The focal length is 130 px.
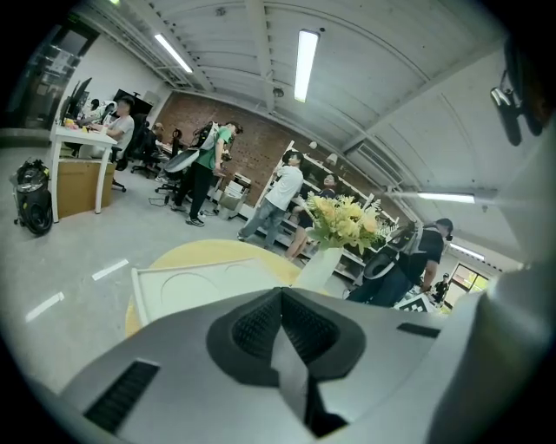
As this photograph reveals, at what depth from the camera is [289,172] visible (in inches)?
74.19

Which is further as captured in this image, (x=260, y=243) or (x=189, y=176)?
(x=260, y=243)

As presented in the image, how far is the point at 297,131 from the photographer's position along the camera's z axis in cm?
275.0

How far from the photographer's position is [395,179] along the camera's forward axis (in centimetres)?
220.1

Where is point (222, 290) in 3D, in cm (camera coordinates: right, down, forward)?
(-8.4, 10.2, 17.9)

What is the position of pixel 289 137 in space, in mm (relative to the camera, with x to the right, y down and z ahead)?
(286, -2121, 2860)

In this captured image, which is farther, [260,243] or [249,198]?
[249,198]

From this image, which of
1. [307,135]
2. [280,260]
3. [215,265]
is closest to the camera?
[215,265]

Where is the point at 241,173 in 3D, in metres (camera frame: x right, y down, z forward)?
(-0.905, -1.232, 3.038)

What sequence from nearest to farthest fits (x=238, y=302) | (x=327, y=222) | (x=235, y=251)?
1. (x=238, y=302)
2. (x=327, y=222)
3. (x=235, y=251)

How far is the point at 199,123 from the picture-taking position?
281.3 cm

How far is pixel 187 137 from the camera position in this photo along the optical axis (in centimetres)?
287.4

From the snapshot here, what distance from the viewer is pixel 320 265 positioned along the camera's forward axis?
0.308 m

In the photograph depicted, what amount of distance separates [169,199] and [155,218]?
820mm

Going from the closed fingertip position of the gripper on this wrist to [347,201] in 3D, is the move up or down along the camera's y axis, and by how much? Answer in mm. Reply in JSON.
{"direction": "up", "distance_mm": 101}

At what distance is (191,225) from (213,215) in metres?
0.742

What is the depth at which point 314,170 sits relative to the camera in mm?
2386

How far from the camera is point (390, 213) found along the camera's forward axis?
2924mm

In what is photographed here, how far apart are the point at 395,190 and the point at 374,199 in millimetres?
580

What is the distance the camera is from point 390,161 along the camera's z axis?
2.031 metres

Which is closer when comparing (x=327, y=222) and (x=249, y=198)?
(x=327, y=222)

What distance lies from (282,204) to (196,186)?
1281mm

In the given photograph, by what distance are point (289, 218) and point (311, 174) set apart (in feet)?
3.143

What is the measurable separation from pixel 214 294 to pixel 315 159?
132.95 inches

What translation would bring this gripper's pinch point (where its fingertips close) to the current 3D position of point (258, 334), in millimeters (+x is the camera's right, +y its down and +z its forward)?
(-21, 22, -37)

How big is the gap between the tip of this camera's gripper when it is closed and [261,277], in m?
0.165

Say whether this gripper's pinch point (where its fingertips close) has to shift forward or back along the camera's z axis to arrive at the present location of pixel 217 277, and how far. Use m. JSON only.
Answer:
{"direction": "forward", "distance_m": 0.086}
